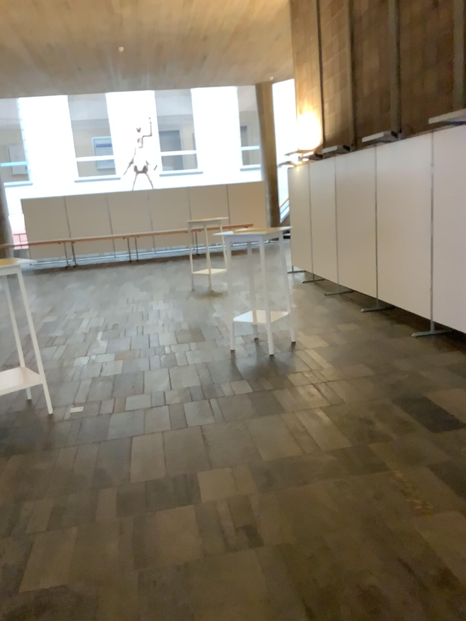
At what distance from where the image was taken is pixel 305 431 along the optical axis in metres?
3.27

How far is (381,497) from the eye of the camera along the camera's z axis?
252 cm

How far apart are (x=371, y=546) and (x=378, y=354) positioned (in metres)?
2.57

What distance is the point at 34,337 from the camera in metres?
4.14

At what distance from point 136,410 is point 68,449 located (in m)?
0.65

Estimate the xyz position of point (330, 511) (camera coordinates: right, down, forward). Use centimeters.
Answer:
(46, 97, 244)

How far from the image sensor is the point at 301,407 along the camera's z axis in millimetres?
3650

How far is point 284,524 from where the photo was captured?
7.82 ft

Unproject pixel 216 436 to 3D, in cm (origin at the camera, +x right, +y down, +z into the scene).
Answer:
(-12, 83, 332)

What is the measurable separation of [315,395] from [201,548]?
1787mm

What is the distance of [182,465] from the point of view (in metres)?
2.98

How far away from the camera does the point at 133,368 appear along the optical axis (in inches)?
188

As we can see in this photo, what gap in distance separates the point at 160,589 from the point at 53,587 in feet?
1.50

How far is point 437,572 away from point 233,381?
2.46 metres

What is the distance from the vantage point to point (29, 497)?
9.14ft

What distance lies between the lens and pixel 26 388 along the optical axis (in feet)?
12.9

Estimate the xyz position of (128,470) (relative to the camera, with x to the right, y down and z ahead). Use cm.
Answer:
(-61, 94, 297)

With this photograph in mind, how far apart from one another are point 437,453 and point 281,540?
1126 mm
